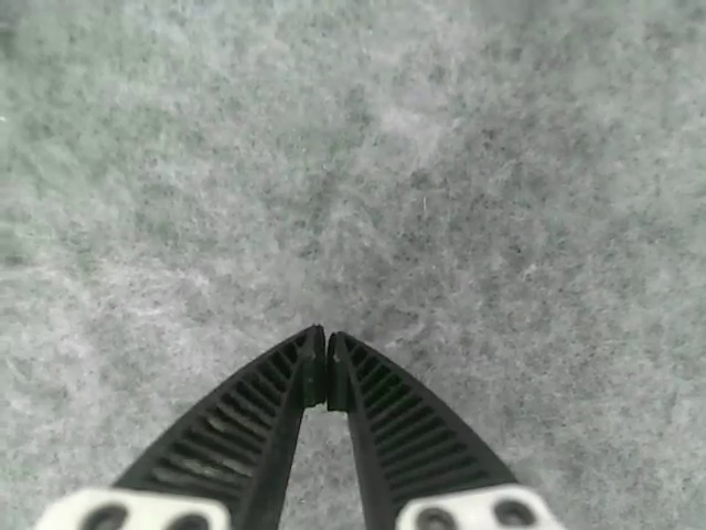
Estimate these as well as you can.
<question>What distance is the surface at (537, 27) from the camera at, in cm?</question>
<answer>It's about 13 centimeters away.</answer>
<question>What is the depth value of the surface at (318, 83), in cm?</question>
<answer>Looks like 13 centimeters.</answer>
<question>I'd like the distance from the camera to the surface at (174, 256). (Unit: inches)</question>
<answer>5 inches from the camera.</answer>
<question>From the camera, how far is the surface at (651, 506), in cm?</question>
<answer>It's 14 centimeters away.</answer>
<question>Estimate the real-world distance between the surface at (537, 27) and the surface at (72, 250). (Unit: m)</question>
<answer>Looks like 0.13 meters.</answer>
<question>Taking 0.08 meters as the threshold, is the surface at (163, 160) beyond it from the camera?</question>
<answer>Yes</answer>
